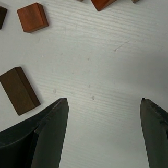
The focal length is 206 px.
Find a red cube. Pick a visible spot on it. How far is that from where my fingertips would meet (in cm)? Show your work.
Where the fingertips would meet: at (103, 103), depth ≈ 14.9 cm
Red cube: at (33, 17), depth ≈ 25.2 cm
Ahead = object depth − fingertip depth = 25.2 − 14.9 = 10.3 cm
Right of the fingertips ≈ -8.6 cm
Down from the fingertips ≈ -9.1 cm
Straight-line distance = √(ahead² + right² + down²) = √(10.3² + (-8.6)² + (-9.1)²) = 16.2 cm
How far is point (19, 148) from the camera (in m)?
0.068
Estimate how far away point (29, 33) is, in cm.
27.0
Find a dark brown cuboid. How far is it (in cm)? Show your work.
Position in the image: (19, 89)
Edge pixels: (8, 71), (29, 110)
Apparent size = √((29 − 8)² + (110 − 71)²) = 44 px
True size ≈ 5.8 cm
Depth = focal length × true size ÷ apparent size = 206 × 5.8 ÷ 44 = 27.2 cm
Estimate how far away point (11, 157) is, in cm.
6.2
